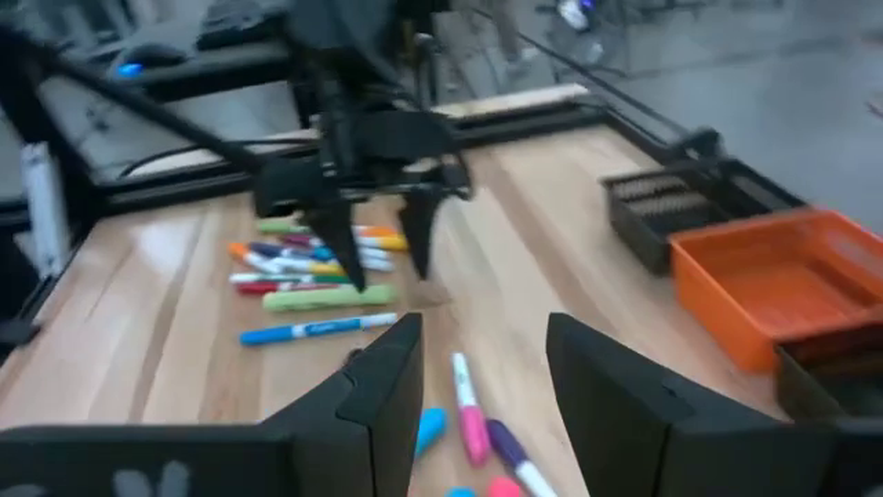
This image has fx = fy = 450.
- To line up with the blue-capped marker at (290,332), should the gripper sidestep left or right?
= left
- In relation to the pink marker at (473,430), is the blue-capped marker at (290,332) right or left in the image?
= left
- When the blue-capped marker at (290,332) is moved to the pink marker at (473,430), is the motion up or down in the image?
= down
